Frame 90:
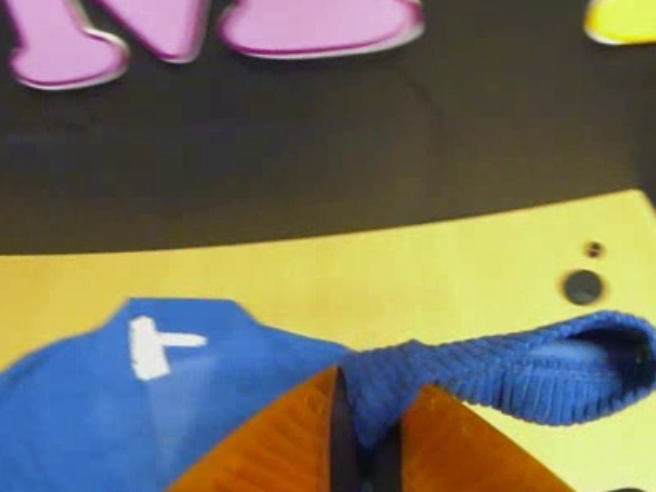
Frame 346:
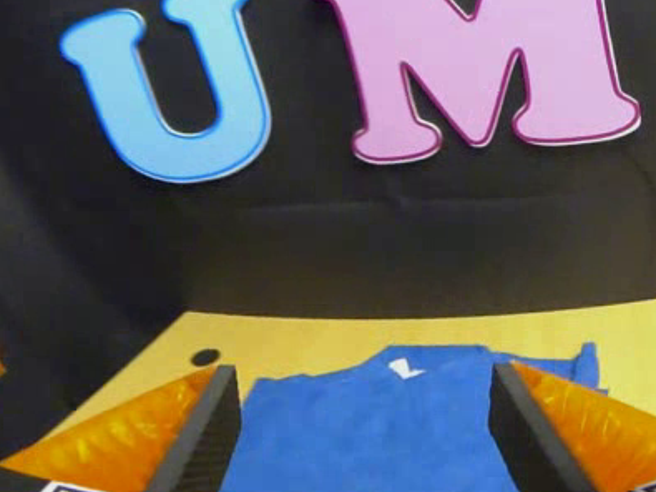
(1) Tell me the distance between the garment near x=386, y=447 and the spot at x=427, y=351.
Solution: about 8.1 in
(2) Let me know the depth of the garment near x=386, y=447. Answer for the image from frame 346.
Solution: about 23.3 in
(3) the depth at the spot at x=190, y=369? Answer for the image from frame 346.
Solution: about 34.2 in
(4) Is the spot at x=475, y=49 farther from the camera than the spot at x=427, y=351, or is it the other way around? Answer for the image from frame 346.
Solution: the spot at x=427, y=351
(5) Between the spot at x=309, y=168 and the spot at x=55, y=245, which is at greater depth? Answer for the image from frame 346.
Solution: the spot at x=55, y=245
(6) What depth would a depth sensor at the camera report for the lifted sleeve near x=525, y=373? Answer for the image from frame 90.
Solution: about 5.7 in
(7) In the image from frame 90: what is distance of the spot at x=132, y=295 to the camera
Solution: about 25.4 in
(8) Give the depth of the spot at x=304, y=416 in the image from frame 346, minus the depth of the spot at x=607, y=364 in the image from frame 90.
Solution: 21.9 in
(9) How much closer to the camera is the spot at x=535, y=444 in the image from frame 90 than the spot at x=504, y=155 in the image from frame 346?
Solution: 7.3 in
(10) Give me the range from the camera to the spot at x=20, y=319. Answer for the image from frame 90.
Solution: about 25.2 in
